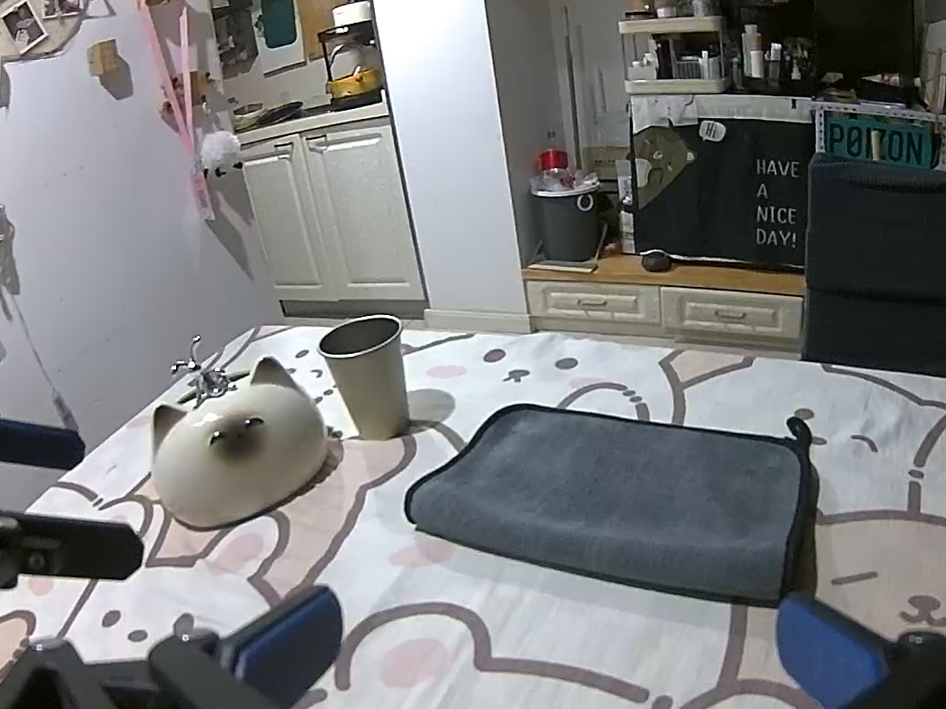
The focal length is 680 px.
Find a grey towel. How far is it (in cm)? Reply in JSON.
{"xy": [689, 511], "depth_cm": 50.6}
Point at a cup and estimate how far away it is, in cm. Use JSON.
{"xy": [371, 408], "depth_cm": 63.3}
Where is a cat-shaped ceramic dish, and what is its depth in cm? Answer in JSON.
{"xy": [245, 449], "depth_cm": 54.8}
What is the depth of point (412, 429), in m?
0.66
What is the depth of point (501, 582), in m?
0.48
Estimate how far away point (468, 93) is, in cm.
206.3
